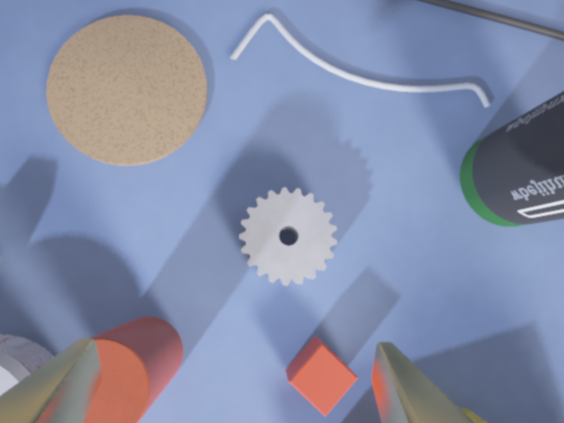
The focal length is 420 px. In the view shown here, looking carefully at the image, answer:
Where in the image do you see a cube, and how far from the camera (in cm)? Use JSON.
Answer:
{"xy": [320, 376], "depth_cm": 20.5}

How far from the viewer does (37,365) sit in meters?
0.201

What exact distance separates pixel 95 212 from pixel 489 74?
0.252m

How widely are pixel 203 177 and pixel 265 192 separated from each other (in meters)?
0.037

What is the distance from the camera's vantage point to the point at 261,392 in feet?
0.743

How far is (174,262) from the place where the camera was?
0.765 feet

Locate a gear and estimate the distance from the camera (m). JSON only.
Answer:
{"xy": [306, 230], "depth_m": 0.219}

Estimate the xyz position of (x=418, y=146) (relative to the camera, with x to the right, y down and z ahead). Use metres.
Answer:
(0.083, -0.040, 0.251)

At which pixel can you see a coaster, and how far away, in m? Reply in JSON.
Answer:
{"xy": [127, 90], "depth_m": 0.241}

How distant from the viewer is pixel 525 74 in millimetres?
262

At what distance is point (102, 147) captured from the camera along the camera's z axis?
0.773 ft

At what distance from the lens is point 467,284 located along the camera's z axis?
9.49 inches

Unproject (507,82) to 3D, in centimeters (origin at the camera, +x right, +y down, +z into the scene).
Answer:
(14.1, -8.1, 26.0)

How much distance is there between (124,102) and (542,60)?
0.852ft

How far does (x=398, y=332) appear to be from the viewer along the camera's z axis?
0.771 feet

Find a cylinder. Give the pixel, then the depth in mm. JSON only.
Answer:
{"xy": [130, 377], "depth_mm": 156}

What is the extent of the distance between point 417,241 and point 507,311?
0.215 ft

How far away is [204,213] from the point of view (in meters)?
0.238
